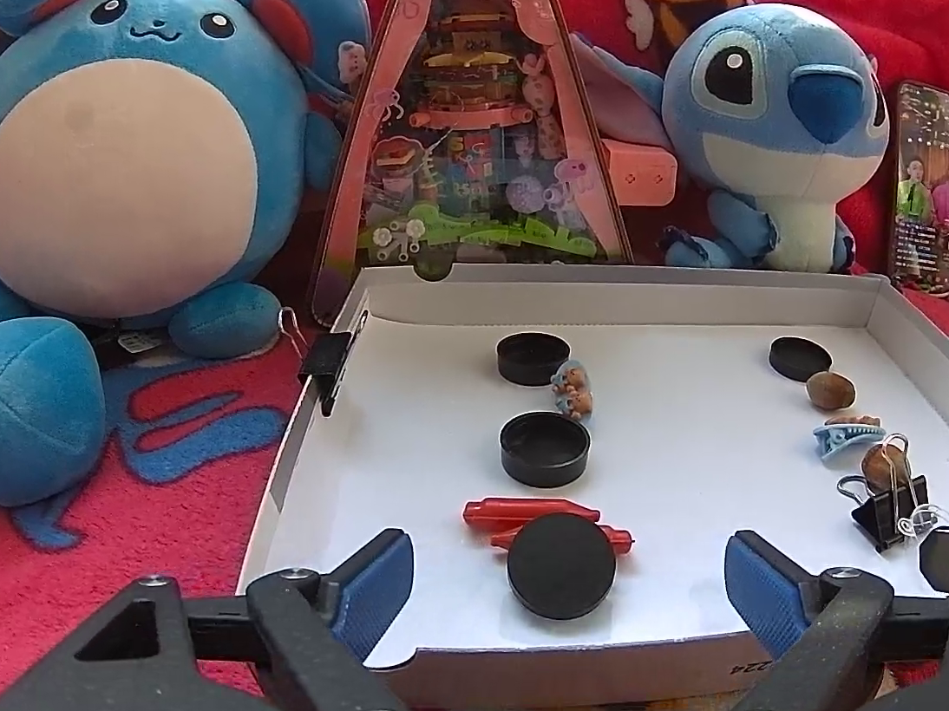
**Suppose the lens is sharp at the distance of the black cap @ (526,359). Is the black disc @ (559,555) blurry from being behind the focus or in front of the focus?**
In front of the focus

**Switching this landscape shot to portrait by rotating it 90 degrees to the right, is the round blue plush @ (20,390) above or below the black disc?**
Above

**Scanning sideways across the image, starting from which edge, right or left, would the white tray @ (704,453) turn up later?**
Left

**A time-of-flight sensor at the camera times light round trips. Which gives the longer round trip: the black cap @ (526,359) or the black disc?**
The black cap

**To push the round blue plush off the farther of the photo's left and right edges, which side of it do I poke, right or left?**
Left

**If pixels are streamed from the bottom row upward, does the black disc arrive before the black cap @ (526,359)?**
Yes

